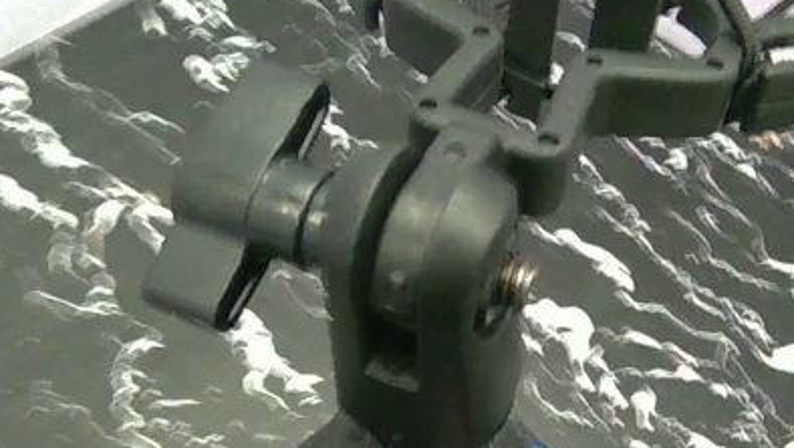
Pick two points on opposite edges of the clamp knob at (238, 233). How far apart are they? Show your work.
Real size ≈ 3.4 cm
Edge pixels: (211, 328), (286, 68)
Size in pixels = √((286 − 211)² + (328 − 68)²) = 271 px
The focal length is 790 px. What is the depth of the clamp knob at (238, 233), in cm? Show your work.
Depth = focal length × real size ÷ size in pixels = 790 × 3.4 ÷ 271 = 9.9 cm
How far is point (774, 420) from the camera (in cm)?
44.0
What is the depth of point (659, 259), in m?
0.485
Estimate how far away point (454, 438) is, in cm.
9.8
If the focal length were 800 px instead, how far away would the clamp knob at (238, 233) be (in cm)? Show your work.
Depth = focal length × real size ÷ size in pixels = 800 × 3.4 ÷ 271 = 10.0 cm
